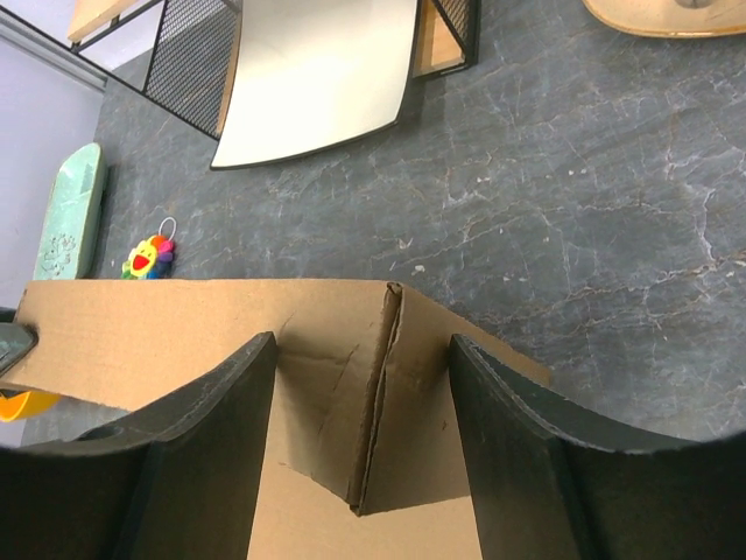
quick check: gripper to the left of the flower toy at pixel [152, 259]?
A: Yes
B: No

B

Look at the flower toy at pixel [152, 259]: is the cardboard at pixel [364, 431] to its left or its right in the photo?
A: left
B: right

B

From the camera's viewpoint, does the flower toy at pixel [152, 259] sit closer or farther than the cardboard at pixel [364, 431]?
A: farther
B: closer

A

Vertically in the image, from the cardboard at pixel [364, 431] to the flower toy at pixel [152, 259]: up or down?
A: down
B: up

B

